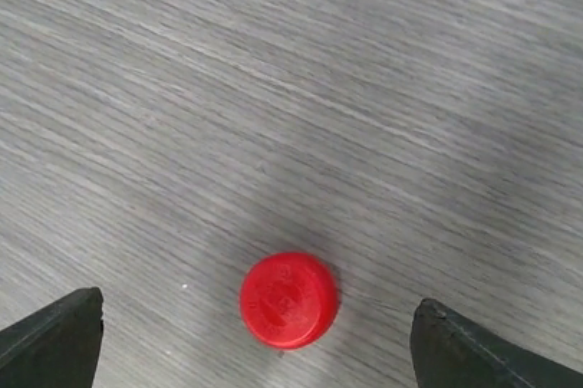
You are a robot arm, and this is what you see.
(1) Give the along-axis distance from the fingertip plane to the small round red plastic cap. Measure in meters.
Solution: 0.019
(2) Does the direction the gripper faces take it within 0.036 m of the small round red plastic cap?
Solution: yes
